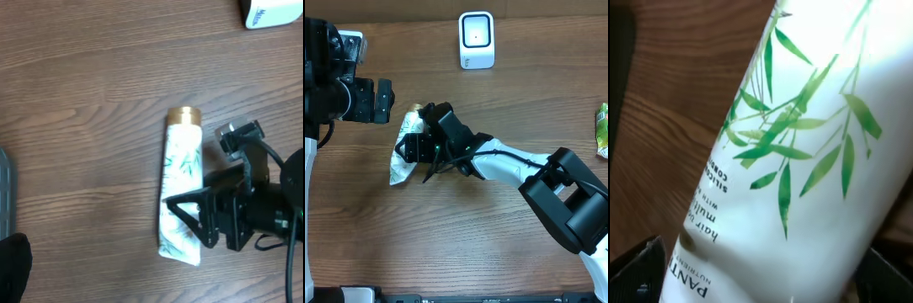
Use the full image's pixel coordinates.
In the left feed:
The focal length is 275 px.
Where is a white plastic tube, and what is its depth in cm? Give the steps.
Location: (180, 168)
Edges: (178, 260), (183, 106)
Size in pixels = √((183 − 178)² + (260 − 106)²) = 154 px
True size ≈ 20.7 cm
Distance = focal length × true size ÷ size in pixels = 275 × 20.7 ÷ 154 = 37.0 cm
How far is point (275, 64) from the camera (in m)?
0.428
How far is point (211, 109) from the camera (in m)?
0.416
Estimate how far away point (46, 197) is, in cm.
39.3
